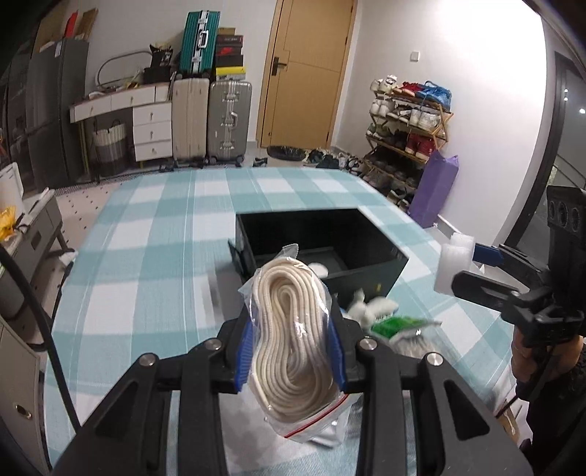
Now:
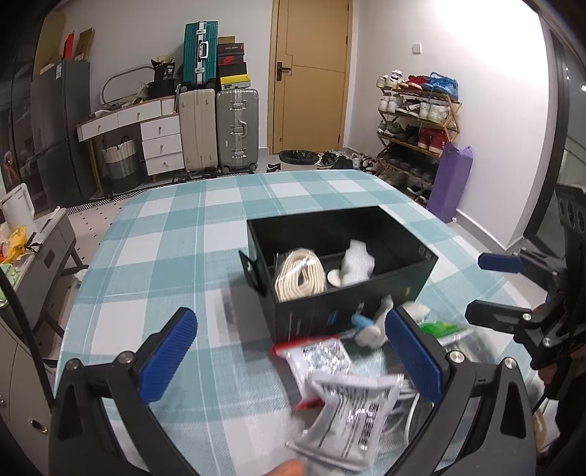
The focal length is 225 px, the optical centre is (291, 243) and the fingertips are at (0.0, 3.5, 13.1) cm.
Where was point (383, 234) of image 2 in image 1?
[359, 234]
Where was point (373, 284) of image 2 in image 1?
[346, 278]
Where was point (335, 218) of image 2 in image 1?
[317, 217]
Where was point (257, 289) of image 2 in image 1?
[243, 275]
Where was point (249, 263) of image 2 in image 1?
[237, 253]
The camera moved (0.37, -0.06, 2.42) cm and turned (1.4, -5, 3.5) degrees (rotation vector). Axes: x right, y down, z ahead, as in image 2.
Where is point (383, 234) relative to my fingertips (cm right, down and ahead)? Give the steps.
Match in image 1: (359, 234)
Lens distortion: small
Without the rotation = (359, 234) rotated by (-1.4, 5, -3.5) degrees = (380, 234)
Parallax in x = 380 - 383 = -3 px, too small to triangulate
Depth by eye ≈ 27.3 cm
Right of the camera ≈ 11.8 cm
Down from the camera ≈ -1.1 cm
From the fingertips = (right, down, depth) - fingertips = (11.8, -1.1, 27.3) - (0.0, 3.5, 13.1) = (11.8, -4.6, 14.2) cm
Would closing now pinch that exact spot? no
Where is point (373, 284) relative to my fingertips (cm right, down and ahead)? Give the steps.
Match in image 1: (346, 278)
Lens distortion: small
Without the rotation = (346, 278) rotated by (-1.4, 5, -3.5) degrees = (370, 281)
Parallax in x = 370 - 373 = -3 px, too small to triangulate
Depth by eye ≈ 17.4 cm
Right of the camera ≈ 6.7 cm
Down from the camera ≈ 3.3 cm
From the fingertips = (right, down, depth) - fingertips = (6.7, 3.3, 17.4) - (0.0, 3.5, 13.1) = (6.7, -0.2, 4.3) cm
Would closing now pinch that exact spot? no
